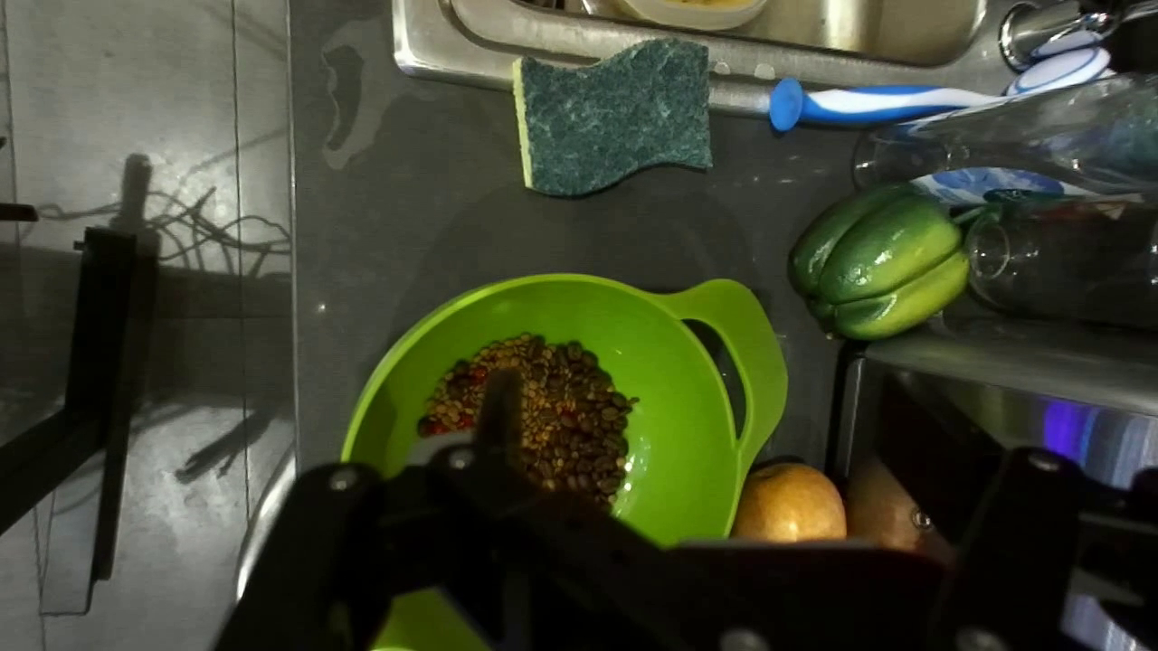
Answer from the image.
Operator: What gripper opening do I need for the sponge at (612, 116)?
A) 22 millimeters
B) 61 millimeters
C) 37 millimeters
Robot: B) 61 millimeters
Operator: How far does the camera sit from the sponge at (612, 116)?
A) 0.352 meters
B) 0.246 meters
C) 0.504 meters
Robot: A) 0.352 meters
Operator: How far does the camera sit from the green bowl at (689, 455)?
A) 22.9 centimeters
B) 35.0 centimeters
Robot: B) 35.0 centimeters
